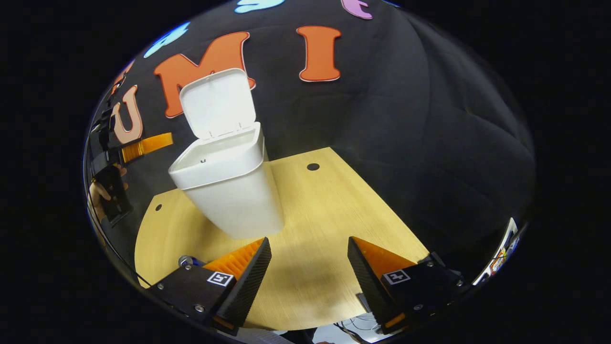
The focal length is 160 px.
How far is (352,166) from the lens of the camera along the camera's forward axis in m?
0.758

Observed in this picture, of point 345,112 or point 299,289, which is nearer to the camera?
point 299,289

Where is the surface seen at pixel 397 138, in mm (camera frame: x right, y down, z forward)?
(376, -174, 536)

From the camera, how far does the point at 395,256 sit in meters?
0.090

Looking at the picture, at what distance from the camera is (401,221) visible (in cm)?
34.7

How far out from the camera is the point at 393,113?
491 millimetres

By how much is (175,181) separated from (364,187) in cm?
52.1

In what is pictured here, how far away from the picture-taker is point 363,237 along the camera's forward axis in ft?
1.106

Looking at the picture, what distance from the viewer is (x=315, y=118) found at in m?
0.563

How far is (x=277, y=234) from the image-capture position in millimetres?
375

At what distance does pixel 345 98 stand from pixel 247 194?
0.525 metres

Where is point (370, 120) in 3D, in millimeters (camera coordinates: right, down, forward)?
(271, -270, 575)

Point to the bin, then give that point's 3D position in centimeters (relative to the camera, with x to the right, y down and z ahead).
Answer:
[229,190], at (-14.2, 3.1, 25.5)

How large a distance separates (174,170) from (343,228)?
1.377ft

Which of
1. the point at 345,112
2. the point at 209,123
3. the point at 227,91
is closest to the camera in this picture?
the point at 227,91

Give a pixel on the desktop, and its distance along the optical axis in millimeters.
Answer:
(324, 210), 430 millimeters

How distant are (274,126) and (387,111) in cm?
45.3

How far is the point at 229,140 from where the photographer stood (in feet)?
1.184
